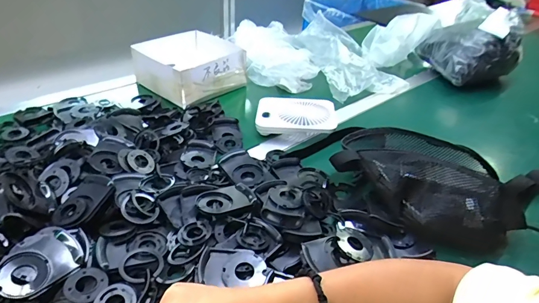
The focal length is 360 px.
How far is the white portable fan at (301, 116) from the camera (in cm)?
76.4
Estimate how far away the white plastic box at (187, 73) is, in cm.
91.0
